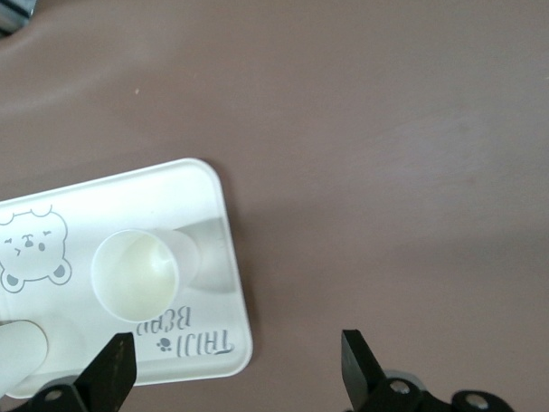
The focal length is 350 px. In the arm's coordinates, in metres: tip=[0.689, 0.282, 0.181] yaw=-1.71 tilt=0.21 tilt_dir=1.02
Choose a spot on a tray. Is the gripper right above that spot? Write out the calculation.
Tray: at (200, 340)
Going straight down, the gripper lands at: (285, 264)
Error right in the picture ≈ -0.090 m
Error up in the picture ≈ -0.080 m
Picture right, in the arm's axes = (cos(yaw), sin(yaw)) = (cos(-1.71), sin(-1.71)) = (-0.139, -0.990)
Picture up, in the arm's axes = (-sin(yaw), cos(yaw)) = (0.990, -0.139)
Move = error right · picture right + error up · picture up = -0.090 · (-0.139, -0.990) + (-0.080) · (0.990, -0.139) = (-0.067, 0.100) m
New position = tip + move = (0.689, 0.282) + (-0.067, 0.100) = (0.622, 0.382) m
Distance to move = √((-0.067)² + 0.100²) = 0.120 m
Lined up (within 0.02 m)? 0.120 ≥ 0.02, so no
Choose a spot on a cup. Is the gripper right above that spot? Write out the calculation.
Cup: at (7, 352)
Going straight down, the gripper lands at: (285, 264)
Error right in the picture ≈ -0.281 m
Error up in the picture ≈ -0.088 m
Picture right, in the arm's axes = (cos(yaw), sin(yaw)) = (cos(-1.71), sin(-1.71)) = (-0.139, -0.990)
Picture up, in the arm's axes = (-sin(yaw), cos(yaw)) = (0.990, -0.139)
Move = error right · picture right + error up · picture up = -0.281 · (-0.139, -0.990) + (-0.088) · (0.990, -0.139) = (-0.048, 0.290) m
New position = tip + move = (0.689, 0.282) + (-0.048, 0.290) = (0.641, 0.572) m
Distance to move = √((-0.048)² + 0.290²) = 0.294 m
Lined up (within 0.02 m)? 0.294 ≥ 0.02, so no
